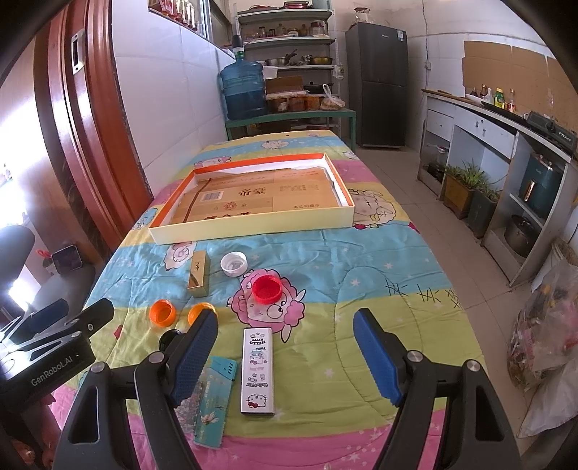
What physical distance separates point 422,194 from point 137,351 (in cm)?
172.0

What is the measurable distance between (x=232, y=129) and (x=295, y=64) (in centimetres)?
133.5

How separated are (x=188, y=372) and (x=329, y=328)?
0.14 metres

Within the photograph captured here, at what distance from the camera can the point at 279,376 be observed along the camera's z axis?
162 millimetres

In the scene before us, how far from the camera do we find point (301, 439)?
12.1 cm

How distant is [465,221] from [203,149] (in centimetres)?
151.7

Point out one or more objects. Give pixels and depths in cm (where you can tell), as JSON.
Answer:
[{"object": "gold box", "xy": [199, 274], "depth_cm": 23.5}, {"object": "teal packet", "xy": [214, 401], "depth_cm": 13.9}, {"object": "white cartoon case", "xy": [257, 370], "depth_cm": 15.9}, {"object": "shallow cardboard tray", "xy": [249, 230], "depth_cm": 29.5}, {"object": "white cap", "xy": [234, 264], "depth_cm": 25.9}, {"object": "counter", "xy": [506, 119]}]

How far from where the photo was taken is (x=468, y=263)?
34.01 inches

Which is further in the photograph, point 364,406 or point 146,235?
point 146,235

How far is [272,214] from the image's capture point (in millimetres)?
280

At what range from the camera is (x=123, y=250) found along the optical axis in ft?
1.01

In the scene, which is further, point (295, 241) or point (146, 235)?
point (146, 235)

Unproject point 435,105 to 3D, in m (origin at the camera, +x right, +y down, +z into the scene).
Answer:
(1.010, -1.002, 1.000)

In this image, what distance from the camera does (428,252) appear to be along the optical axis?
0.809 ft

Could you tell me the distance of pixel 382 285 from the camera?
0.722 feet

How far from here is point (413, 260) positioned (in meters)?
0.24

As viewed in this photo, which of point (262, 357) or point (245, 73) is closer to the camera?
point (262, 357)

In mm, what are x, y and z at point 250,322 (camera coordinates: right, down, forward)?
(-35, 67, 203)
